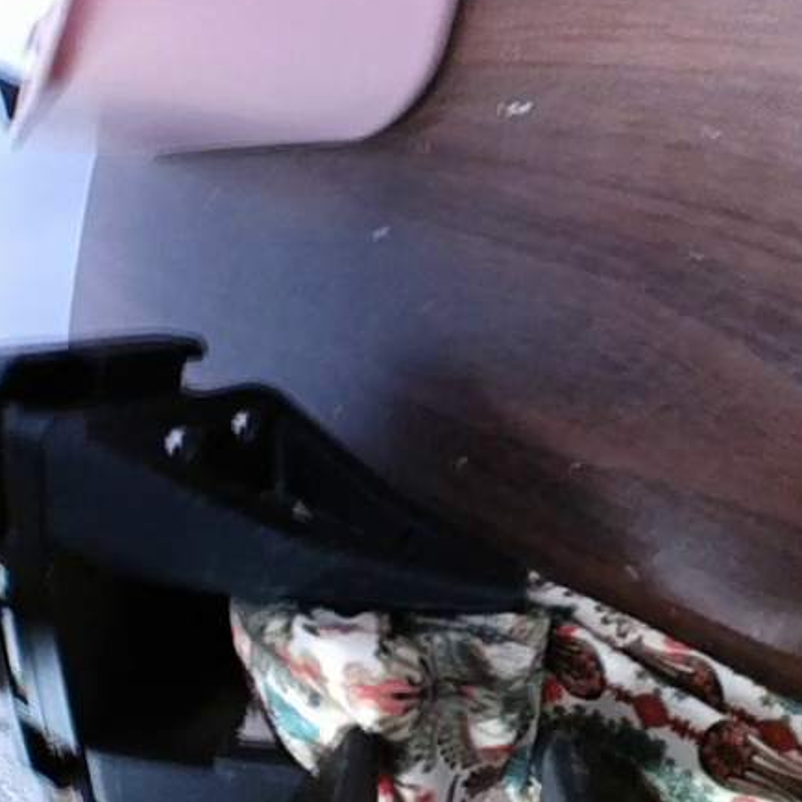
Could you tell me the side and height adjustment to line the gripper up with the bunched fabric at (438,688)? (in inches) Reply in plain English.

Just 0.1 inches to the left and 0.4 inches up.

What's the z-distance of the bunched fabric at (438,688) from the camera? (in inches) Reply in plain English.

3.7 inches from the camera.

